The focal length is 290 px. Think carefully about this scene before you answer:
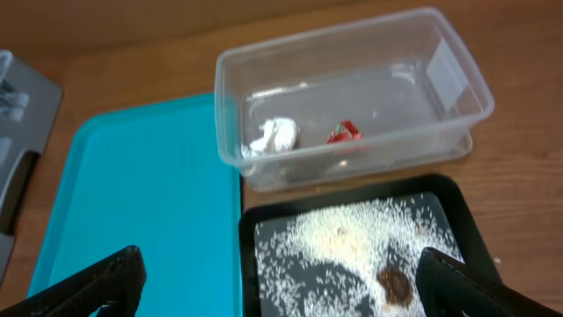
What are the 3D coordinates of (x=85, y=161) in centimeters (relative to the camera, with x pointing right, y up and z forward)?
(-34.1, -0.8, 50.0)

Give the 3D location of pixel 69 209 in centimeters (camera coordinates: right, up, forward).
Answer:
(-34.2, -8.4, 46.0)

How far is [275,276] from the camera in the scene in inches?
14.15

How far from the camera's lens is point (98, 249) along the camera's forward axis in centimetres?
41.7

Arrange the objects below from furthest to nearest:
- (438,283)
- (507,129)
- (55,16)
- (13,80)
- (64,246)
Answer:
(55,16) → (13,80) → (64,246) → (507,129) → (438,283)

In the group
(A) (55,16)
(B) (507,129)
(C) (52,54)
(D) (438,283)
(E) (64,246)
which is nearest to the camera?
(D) (438,283)

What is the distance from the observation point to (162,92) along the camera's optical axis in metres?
0.556

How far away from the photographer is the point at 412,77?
0.464m

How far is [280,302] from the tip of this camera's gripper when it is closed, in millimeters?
288

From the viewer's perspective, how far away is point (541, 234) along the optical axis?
335 mm

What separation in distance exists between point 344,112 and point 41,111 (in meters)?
0.570

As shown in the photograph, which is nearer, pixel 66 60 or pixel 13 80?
pixel 13 80

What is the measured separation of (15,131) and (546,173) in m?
0.815

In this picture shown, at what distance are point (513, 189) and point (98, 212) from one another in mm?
595

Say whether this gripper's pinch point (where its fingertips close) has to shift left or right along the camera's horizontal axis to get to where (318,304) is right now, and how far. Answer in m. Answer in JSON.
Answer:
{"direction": "right", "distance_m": 0.047}

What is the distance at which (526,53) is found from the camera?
45.8cm

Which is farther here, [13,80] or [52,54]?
[52,54]

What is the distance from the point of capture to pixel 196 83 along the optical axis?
21.69 inches

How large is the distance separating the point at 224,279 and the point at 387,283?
20.1 cm

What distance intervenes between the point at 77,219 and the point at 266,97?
36.3cm

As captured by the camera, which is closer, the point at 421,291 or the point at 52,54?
the point at 421,291

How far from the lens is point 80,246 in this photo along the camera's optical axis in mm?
426

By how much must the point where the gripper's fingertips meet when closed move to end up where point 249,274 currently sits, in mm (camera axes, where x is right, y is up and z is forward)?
(-38, -114, 268)

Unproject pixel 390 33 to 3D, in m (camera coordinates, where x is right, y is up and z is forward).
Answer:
(0.164, 0.182, 0.420)

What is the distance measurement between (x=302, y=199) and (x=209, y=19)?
0.448 metres

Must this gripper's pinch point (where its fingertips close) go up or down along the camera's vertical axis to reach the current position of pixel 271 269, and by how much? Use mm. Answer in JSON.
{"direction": "down", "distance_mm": 109}

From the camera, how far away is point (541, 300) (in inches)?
12.08
